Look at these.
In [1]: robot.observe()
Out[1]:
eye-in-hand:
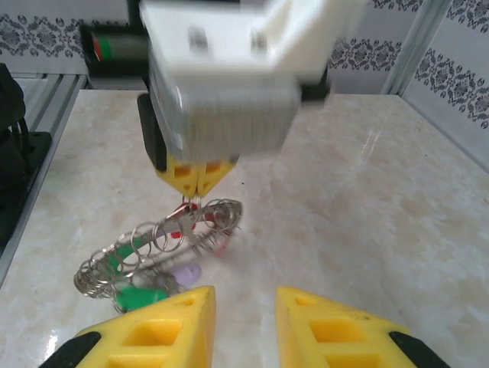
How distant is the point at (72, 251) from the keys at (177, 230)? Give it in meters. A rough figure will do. The distance is about 0.18 metres.
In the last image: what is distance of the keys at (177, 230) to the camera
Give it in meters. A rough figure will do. About 0.21 metres.
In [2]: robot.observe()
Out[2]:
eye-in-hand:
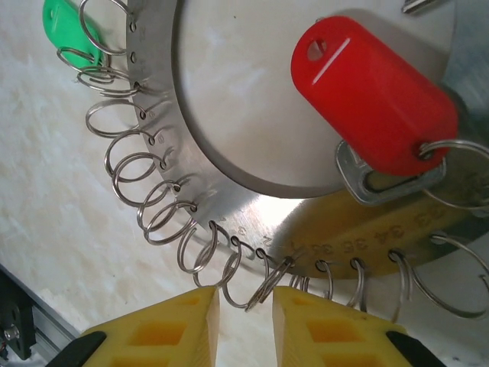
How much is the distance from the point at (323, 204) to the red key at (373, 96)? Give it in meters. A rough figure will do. They're about 0.04 metres apart.
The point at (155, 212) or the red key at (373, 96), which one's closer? I'd say the red key at (373, 96).
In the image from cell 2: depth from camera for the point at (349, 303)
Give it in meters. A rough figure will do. Depth: 0.09 metres.
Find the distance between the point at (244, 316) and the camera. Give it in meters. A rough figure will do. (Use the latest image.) That's 0.13 metres.
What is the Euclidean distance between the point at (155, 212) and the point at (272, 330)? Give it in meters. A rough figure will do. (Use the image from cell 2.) Best guess: 0.07 metres.
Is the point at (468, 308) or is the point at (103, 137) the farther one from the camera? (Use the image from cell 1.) That's the point at (103, 137).
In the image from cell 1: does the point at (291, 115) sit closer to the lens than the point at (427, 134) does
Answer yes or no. yes
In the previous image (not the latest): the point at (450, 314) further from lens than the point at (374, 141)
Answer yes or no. no
